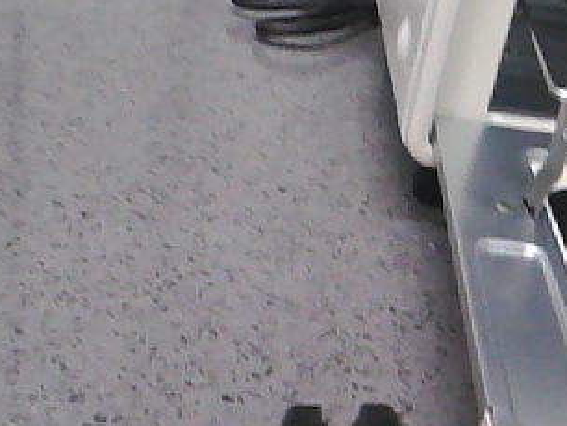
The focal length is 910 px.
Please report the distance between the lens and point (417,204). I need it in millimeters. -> About 340 millimeters.
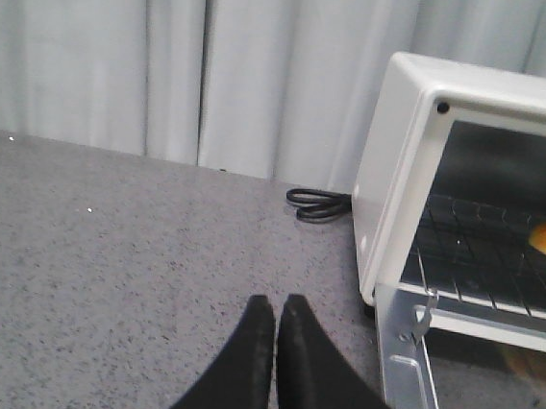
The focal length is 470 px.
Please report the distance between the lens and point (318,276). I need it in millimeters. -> About 453 millimeters.
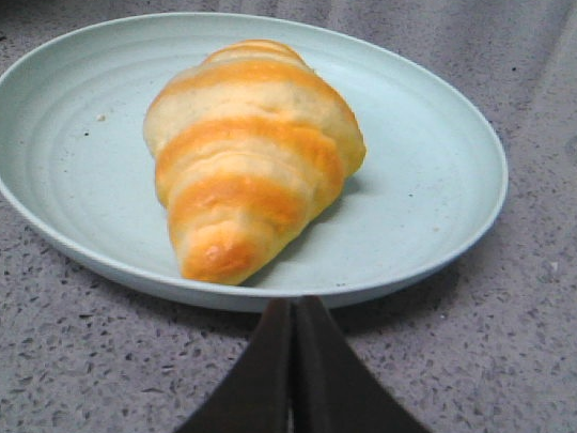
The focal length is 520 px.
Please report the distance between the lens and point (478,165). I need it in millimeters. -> About 220 millimeters.
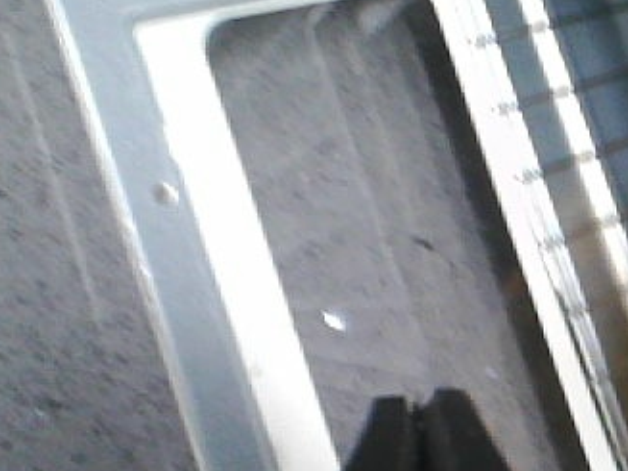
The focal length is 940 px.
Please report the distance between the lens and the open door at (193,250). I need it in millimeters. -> About 288 millimeters.
